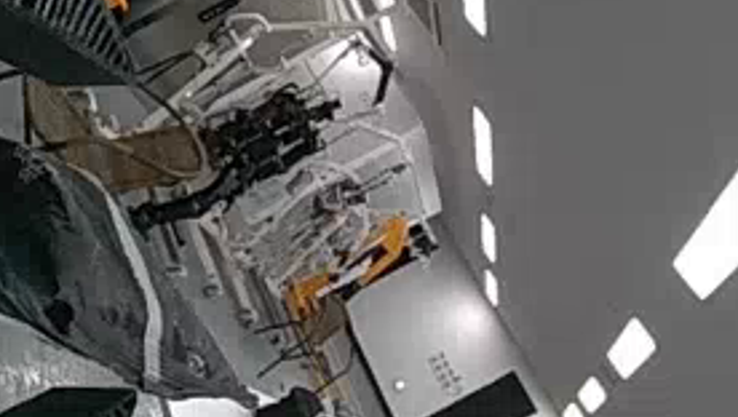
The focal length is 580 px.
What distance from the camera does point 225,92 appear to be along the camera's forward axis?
4103 mm

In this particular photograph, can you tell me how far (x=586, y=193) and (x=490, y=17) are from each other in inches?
60.13

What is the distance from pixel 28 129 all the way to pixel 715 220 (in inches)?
117.05

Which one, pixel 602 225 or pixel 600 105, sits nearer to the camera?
pixel 600 105

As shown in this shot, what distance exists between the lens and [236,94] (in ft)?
13.448

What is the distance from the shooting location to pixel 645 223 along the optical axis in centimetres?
375.9

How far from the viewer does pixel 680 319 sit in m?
3.937

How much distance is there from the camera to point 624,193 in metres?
3.863

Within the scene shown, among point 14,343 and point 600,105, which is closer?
point 14,343

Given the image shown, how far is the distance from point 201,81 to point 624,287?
3455 mm

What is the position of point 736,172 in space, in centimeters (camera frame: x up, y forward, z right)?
(16.2, 270.8, 166.8)

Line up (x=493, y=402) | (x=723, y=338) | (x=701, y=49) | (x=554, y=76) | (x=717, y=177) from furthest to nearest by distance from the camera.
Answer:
(x=493, y=402)
(x=554, y=76)
(x=723, y=338)
(x=717, y=177)
(x=701, y=49)

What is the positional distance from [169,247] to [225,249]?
1302 millimetres

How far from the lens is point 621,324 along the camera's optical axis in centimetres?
495.5

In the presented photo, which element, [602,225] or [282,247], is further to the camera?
[282,247]

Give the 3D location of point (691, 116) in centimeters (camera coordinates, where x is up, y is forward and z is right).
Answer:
(44.2, 286.9, 154.6)

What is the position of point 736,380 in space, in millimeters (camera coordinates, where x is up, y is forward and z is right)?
(-1063, 3601, 2254)

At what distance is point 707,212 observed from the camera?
3.099 metres

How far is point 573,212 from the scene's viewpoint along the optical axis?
15.764 feet

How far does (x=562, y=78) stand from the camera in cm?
392.9

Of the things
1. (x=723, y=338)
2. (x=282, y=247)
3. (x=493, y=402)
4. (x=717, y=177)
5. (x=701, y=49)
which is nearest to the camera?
(x=701, y=49)

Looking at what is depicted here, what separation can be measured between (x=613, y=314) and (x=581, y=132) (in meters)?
1.834

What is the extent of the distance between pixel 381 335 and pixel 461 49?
12.951ft
